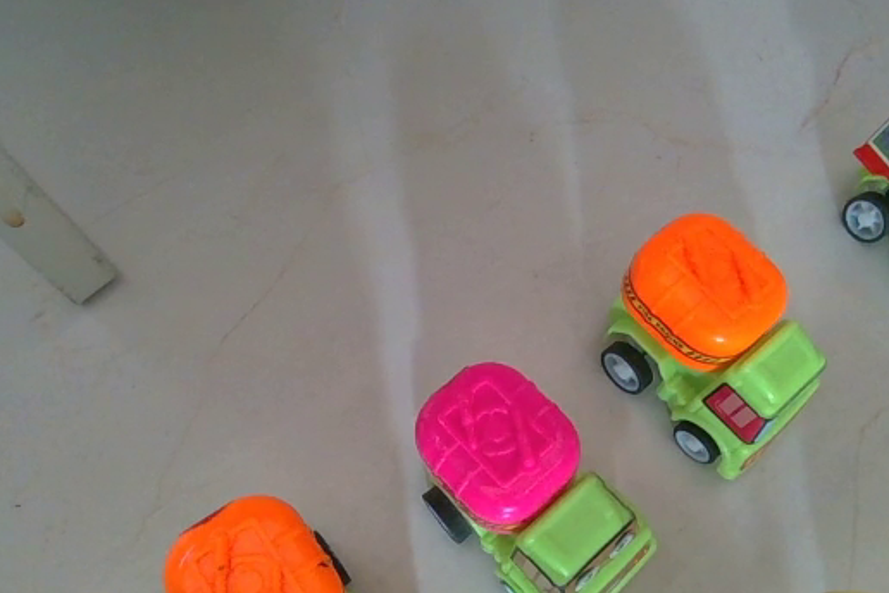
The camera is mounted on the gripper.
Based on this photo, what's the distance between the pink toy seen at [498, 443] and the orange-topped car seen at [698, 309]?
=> 4.7 centimetres
